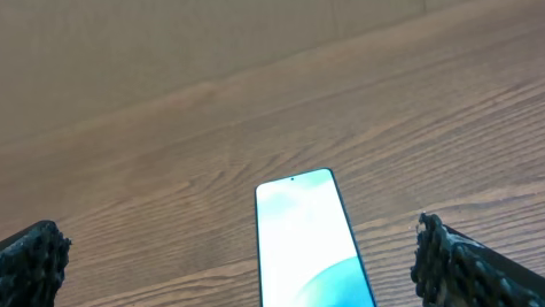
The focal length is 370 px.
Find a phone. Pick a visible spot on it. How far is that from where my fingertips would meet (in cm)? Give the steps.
Where the fingertips would meet: pixel (240, 239), depth ~ 9.5 cm
Phone: pixel (313, 278), depth ~ 26.7 cm
Ahead = object depth - fingertip depth = 26.7 - 9.5 = 17.2 cm
Right of the fingertips ~ 5.1 cm
Down from the fingertips ~ 8.9 cm
Distance = sqrt(ahead**2 + right**2 + down**2) = sqrt(17.2**2 + 5.1**2 + 8.9**2) = 20.0 cm
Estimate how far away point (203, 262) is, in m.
0.308
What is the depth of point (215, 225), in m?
0.340
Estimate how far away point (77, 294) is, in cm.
31.8
